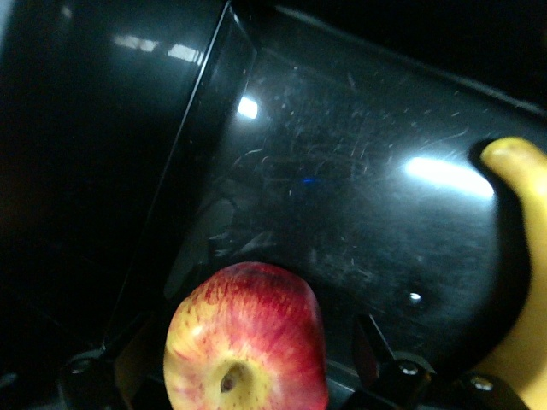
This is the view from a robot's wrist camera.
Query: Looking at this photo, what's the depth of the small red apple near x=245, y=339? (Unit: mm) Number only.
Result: 117
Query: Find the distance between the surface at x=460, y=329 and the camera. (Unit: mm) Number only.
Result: 171
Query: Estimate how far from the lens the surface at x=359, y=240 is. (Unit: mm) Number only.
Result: 173
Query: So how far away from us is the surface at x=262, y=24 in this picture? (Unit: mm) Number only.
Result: 167
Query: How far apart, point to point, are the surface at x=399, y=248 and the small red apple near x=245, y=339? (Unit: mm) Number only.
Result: 95
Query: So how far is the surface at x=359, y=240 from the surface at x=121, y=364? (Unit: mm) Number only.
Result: 120
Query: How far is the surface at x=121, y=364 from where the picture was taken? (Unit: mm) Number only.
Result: 117
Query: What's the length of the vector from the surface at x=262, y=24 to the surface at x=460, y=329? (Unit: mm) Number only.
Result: 187
